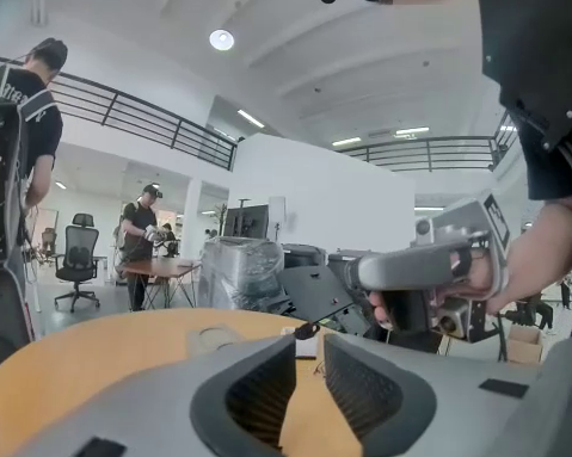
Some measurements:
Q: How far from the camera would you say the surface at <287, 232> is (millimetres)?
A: Roughly 4419 mm.
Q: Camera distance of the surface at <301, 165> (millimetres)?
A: Roughly 4380 mm.
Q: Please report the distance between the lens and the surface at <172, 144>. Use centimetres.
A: Roughly 482.6 cm.
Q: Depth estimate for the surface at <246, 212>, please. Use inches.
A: Roughly 178.6 in.
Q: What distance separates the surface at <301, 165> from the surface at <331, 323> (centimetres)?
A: Roughly 396.7 cm.
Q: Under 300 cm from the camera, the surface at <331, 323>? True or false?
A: True.
